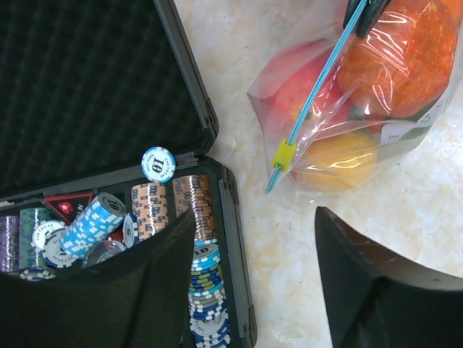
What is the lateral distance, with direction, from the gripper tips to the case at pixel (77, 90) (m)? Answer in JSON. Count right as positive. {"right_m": -0.198}
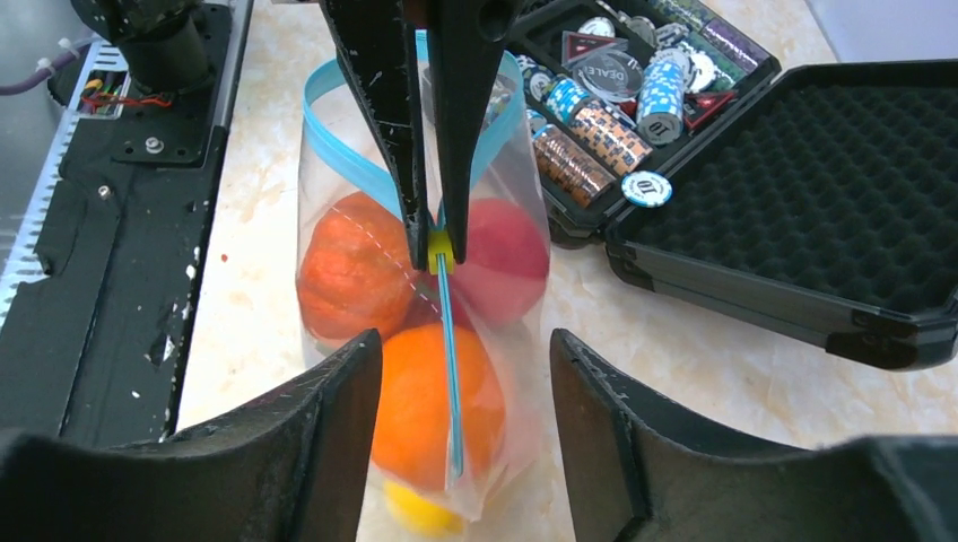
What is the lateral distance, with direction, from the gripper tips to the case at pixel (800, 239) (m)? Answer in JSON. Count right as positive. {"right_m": 0.228}
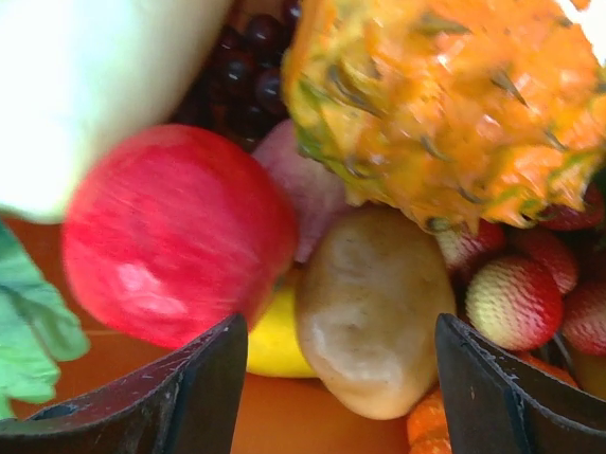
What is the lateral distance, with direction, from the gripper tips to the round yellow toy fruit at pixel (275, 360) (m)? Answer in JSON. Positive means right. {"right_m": -0.032}
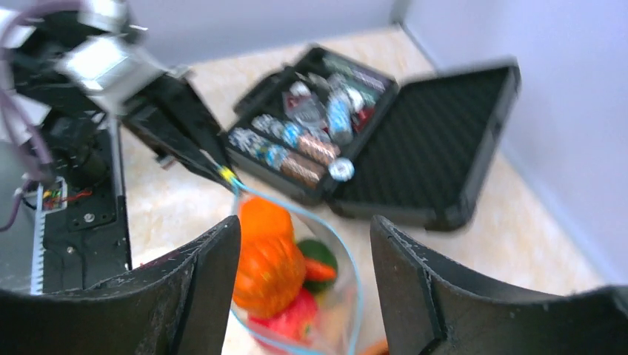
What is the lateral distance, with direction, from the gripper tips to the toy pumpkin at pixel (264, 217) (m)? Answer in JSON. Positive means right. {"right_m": -0.050}
